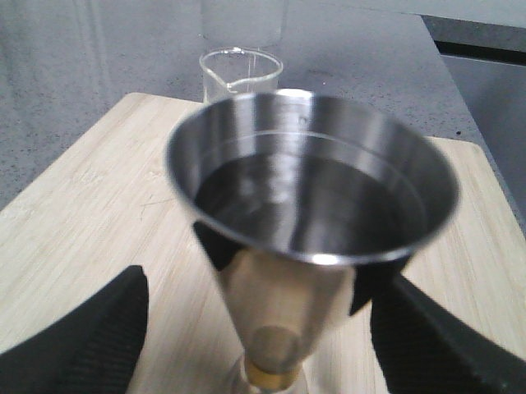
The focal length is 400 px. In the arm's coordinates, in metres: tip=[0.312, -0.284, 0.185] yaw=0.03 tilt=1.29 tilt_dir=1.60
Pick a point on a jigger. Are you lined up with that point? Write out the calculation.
Jigger: pixel (311, 193)
Where the gripper would land if lowered straight down: (262, 295)
Offset right in the picture ≈ 0.010 m
Offset up in the picture ≈ 0.002 m
Picture right, in the arm's axes = (cos(yaw), sin(yaw)) = (cos(0.03), sin(0.03)) = (1.000, 0.030)
Picture up, in the arm's axes = (-sin(yaw), cos(yaw)) = (-0.030, 1.000)
Move = offset right × picture right + offset up × picture up = 0.010 × (1.000, 0.030) + 0.002 × (-0.030, 1.000) = (0.010, 0.002) m
Target = tip + move = (0.312, -0.284) + (0.010, 0.002) = (0.322, -0.282) m
Distance to move = √(0.010² + 0.002²) = 0.010 m
Lined up (within 0.02 m)? 0.010 < 0.02, so yes
